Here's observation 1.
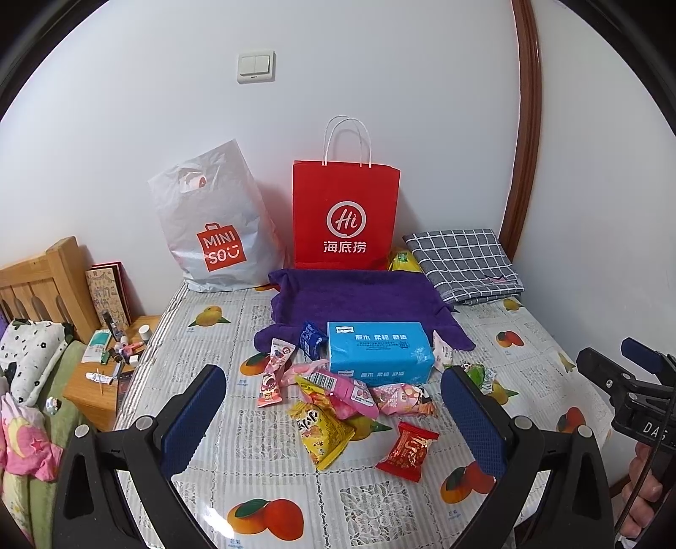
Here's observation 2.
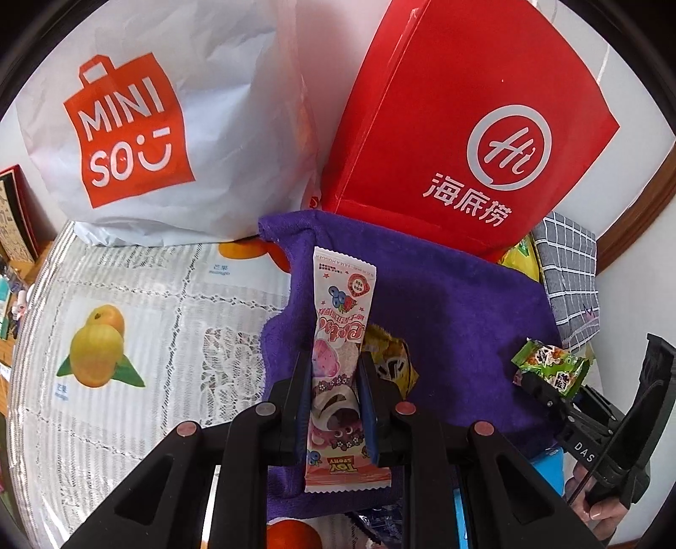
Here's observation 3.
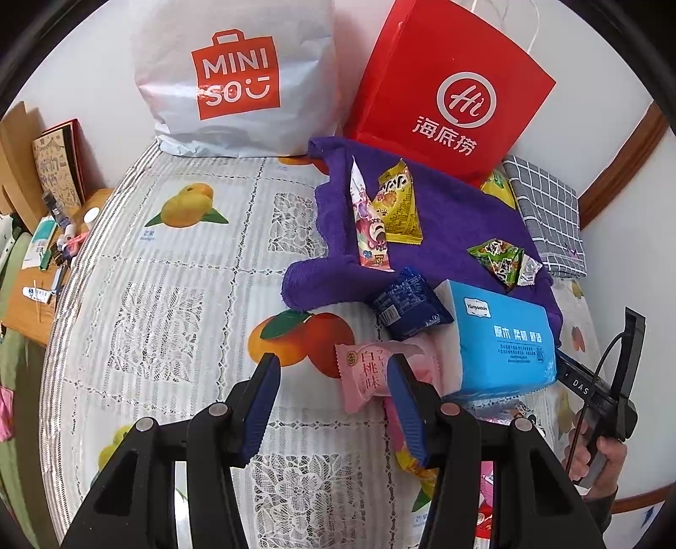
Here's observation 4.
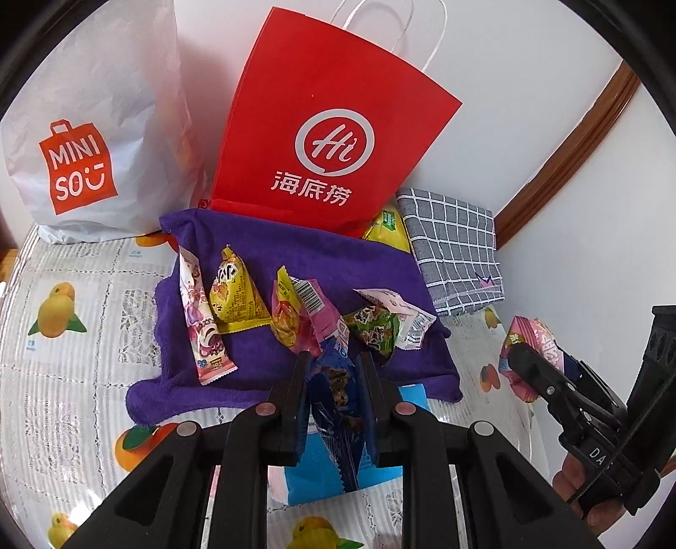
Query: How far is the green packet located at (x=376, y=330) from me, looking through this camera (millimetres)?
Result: Approx. 280 mm
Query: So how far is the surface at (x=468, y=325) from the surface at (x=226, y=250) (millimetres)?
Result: Approx. 430 mm
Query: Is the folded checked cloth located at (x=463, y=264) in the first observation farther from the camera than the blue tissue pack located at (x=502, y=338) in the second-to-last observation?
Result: Yes
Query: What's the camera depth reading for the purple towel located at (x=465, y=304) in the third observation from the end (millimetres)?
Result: Approx. 250 mm
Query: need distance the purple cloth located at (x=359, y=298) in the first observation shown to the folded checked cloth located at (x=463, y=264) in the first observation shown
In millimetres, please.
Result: Approx. 319 mm
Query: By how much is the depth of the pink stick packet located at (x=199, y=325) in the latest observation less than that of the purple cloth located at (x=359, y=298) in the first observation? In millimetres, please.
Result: 359 mm
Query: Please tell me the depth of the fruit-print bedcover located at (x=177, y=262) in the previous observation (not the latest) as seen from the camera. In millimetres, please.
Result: Approx. 193 mm
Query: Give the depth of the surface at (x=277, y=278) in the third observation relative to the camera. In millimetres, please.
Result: Approx. 212 mm
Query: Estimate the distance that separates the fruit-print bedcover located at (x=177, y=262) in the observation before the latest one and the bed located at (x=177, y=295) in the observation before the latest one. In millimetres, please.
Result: Approx. 33 mm
